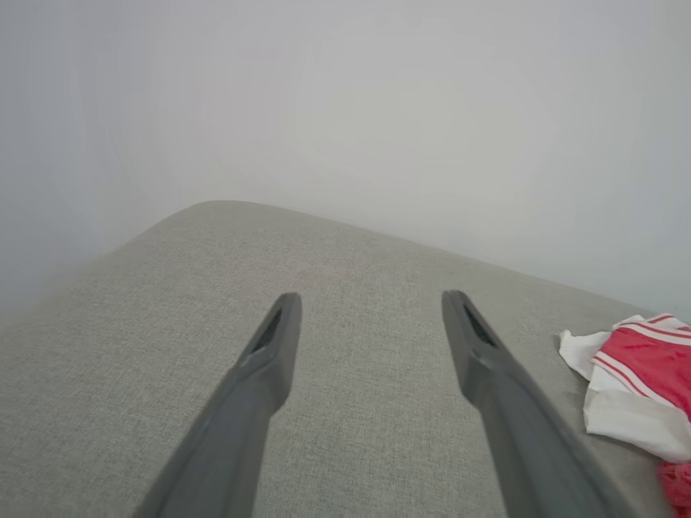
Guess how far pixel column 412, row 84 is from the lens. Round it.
55 cm
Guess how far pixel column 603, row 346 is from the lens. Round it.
31 cm
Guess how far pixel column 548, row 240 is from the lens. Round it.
64 cm
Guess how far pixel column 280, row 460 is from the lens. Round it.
23 cm
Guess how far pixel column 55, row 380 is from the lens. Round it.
25 cm
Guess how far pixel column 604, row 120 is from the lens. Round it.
53 cm
